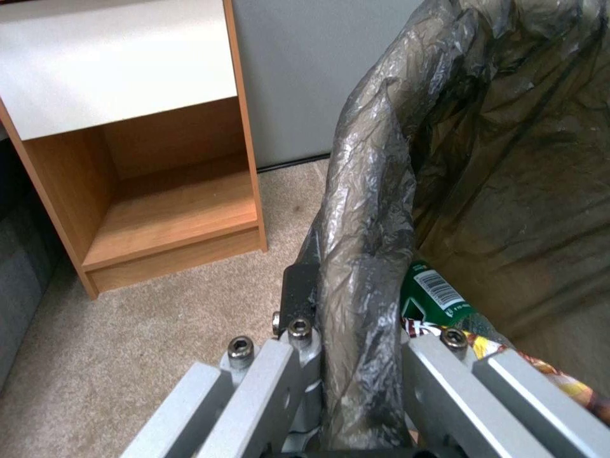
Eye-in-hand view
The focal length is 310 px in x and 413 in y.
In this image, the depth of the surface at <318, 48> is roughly 84 cm.
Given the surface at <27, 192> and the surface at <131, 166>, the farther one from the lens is the surface at <131, 166>.
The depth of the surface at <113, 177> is 81 cm.
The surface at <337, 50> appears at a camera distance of 85 cm.
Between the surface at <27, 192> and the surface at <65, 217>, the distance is 9 cm.
